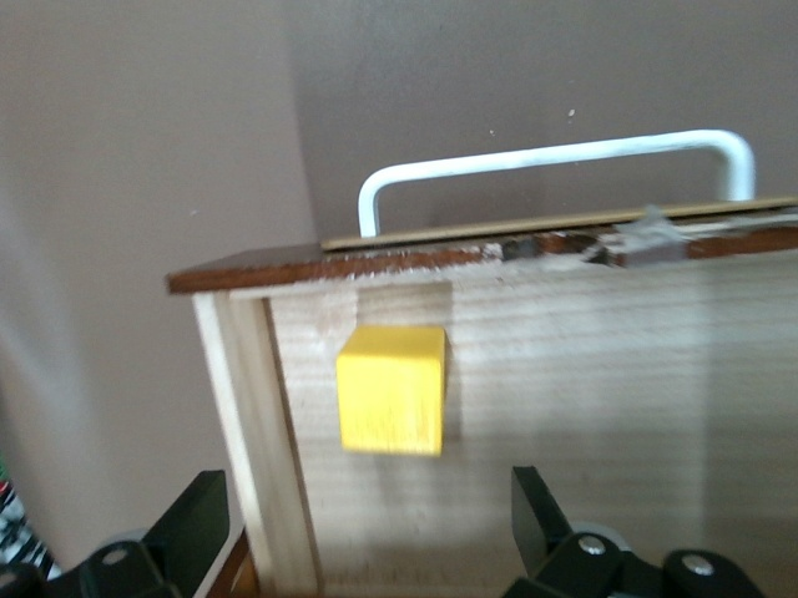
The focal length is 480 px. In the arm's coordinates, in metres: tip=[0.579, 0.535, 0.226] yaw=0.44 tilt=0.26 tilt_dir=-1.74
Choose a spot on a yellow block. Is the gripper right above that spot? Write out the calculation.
Yellow block: at (389, 366)
Spot straight below the gripper: (397, 385)
Error right in the picture ≈ -0.004 m
Error up in the picture ≈ 0.008 m
Picture right, in the arm's axes = (cos(yaw), sin(yaw)) = (cos(0.44), sin(0.44)) = (0.905, 0.426)
Picture up, in the arm's axes = (-sin(yaw), cos(yaw)) = (-0.426, 0.905)
Move = error right × picture right + error up × picture up = -0.004 × (0.905, 0.426) + 0.008 × (-0.426, 0.905) = (-0.007, 0.006) m
Goal = tip + move = (0.579, 0.535) + (-0.007, 0.006) = (0.572, 0.541) m
Length of the move = √((-0.007)² + 0.006²) = 0.009 m
Lined up (within 0.02 m)? 0.009 < 0.02, so yes
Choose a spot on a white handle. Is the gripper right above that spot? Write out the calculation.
White handle: at (738, 177)
Spot straight below the gripper: (397, 385)
Error right in the picture ≈ 0.149 m
Error up in the picture ≈ 0.090 m
Picture right, in the arm's axes = (cos(yaw), sin(yaw)) = (cos(0.44), sin(0.44)) = (0.905, 0.426)
Picture up, in the arm's axes = (-sin(yaw), cos(yaw)) = (-0.426, 0.905)
Move = error right × picture right + error up × picture up = 0.149 × (0.905, 0.426) + 0.090 × (-0.426, 0.905) = (0.097, 0.145) m
Goal = tip + move = (0.579, 0.535) + (0.097, 0.145) = (0.676, 0.680) m
Length of the move = √(0.097² + 0.145²) = 0.174 m
Lined up (within 0.02 m)? 0.174 ≥ 0.02, so no
